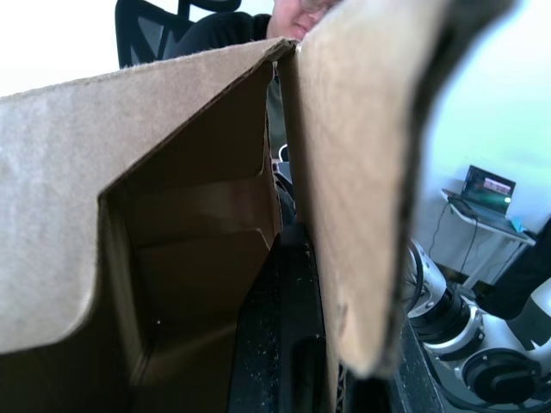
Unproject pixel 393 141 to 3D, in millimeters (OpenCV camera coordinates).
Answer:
(15, -8, 42)

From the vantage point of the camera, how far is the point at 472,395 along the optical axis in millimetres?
314

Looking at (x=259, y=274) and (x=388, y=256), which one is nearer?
(x=388, y=256)

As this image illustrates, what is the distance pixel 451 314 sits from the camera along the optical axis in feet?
1.019

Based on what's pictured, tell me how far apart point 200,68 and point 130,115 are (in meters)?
0.013

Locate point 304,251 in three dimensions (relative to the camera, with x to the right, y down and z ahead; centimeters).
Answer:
(0.6, 1.0, 7.4)

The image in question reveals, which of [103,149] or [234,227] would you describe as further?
[234,227]

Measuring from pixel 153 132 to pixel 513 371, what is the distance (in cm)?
37.6

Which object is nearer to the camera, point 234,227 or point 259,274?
point 259,274

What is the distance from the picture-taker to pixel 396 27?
3.9 centimetres

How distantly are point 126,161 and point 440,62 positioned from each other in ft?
0.143

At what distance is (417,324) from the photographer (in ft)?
1.026

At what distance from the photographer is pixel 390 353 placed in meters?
0.054

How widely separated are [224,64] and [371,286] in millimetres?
43

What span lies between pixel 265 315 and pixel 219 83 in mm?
42

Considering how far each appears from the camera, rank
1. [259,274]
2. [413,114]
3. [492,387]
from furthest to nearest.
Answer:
1. [492,387]
2. [259,274]
3. [413,114]

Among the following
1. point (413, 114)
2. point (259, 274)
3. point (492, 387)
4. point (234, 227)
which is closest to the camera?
point (413, 114)

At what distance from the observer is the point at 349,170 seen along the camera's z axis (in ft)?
0.178

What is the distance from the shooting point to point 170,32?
36.70 inches

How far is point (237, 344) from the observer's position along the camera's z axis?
60 millimetres

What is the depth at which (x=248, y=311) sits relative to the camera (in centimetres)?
6.5

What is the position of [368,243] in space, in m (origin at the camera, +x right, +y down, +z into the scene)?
(0.014, 0.006, 0.050)

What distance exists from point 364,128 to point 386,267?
20 millimetres
